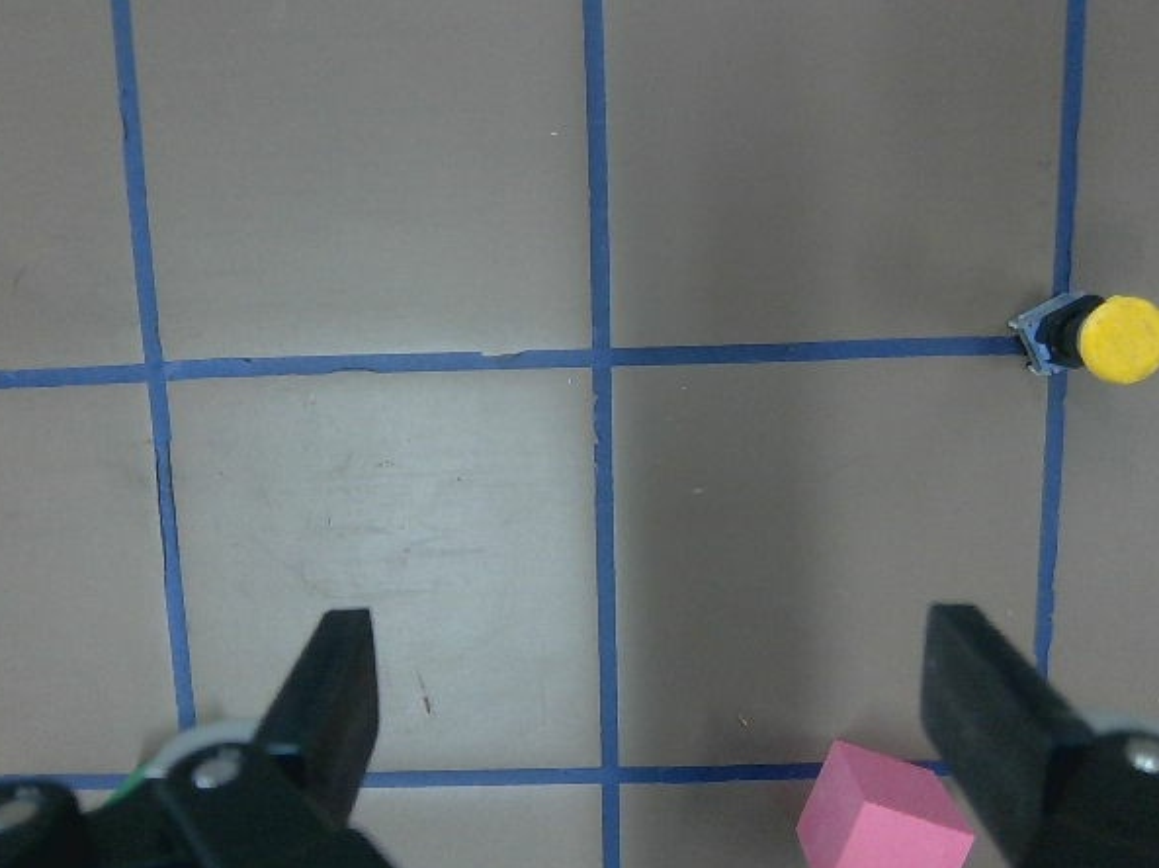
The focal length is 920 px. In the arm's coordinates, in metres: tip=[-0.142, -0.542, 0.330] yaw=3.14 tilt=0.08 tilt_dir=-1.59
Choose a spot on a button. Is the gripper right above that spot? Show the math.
Button: pixel (1093, 337)
Where the gripper would land: (617, 397)
Error right in the picture ≈ 0.209 m
Error up in the picture ≈ 0.033 m
Picture right, in the arm's axes = (cos(yaw), sin(yaw)) = (cos(3.14), sin(3.14)) = (-1.000, 0.002)
Picture up, in the arm's axes = (-sin(yaw), cos(yaw)) = (-0.002, -1.000)
Move = error right × picture right + error up × picture up = 0.209 × (-1.000, 0.002) + 0.033 × (-0.002, -1.000) = (-0.209, -0.033) m
Target = tip + move = (-0.142, -0.542) + (-0.209, -0.033) = (-0.351, -0.575) m
Distance to move = √((-0.209)² + (-0.033)²) = 0.212 m
Lined up (within 0.02 m)? 0.212 ≥ 0.02, so no
